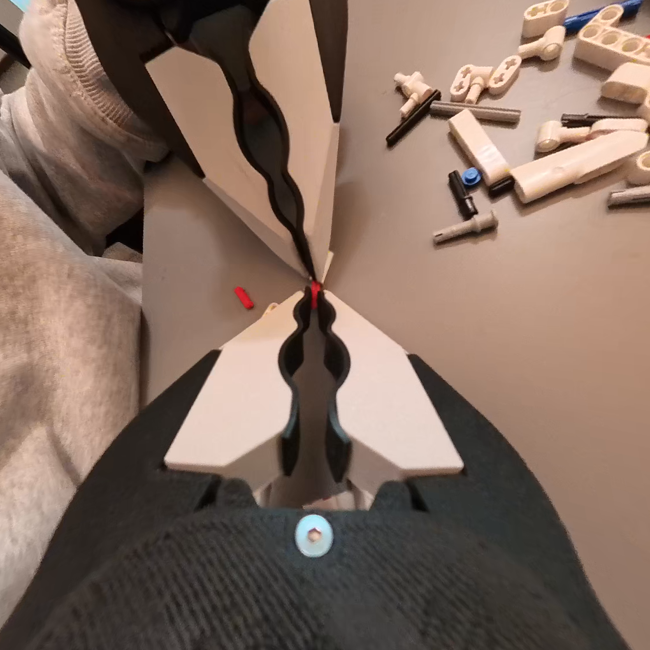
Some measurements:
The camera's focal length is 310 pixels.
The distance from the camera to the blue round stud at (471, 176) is 13.3 cm.
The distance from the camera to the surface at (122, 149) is 21.5 cm.
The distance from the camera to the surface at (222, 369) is 8.7 cm.
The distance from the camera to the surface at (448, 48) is 15.6 cm.
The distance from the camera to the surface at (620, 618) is 9.5 cm.
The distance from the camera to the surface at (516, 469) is 6.6 cm.
